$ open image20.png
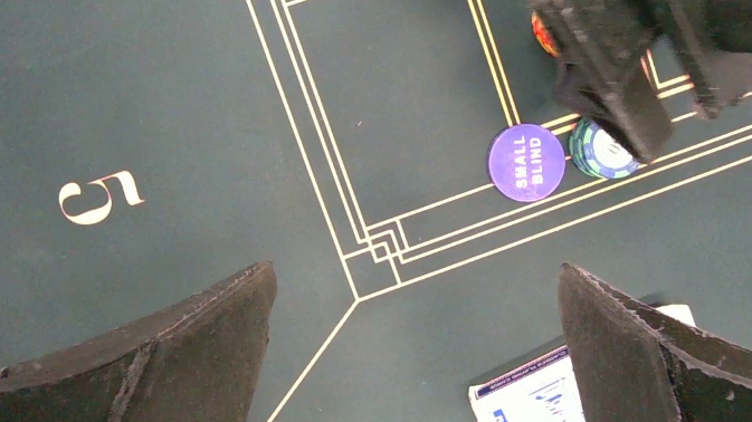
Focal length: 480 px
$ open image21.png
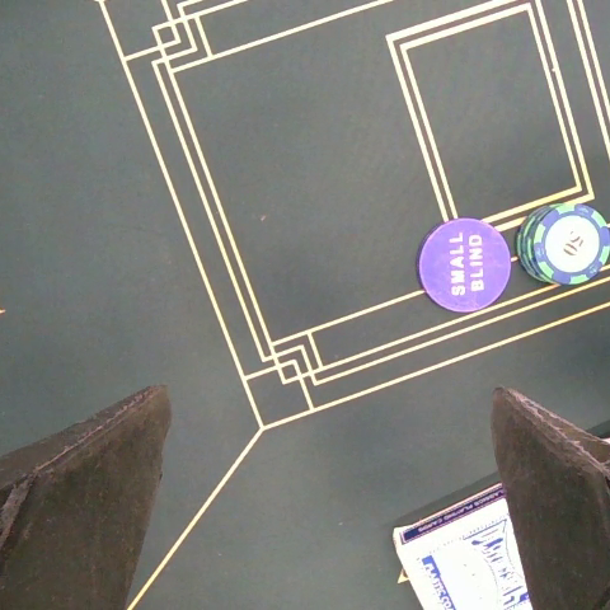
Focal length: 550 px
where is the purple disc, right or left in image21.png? right
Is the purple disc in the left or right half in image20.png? right
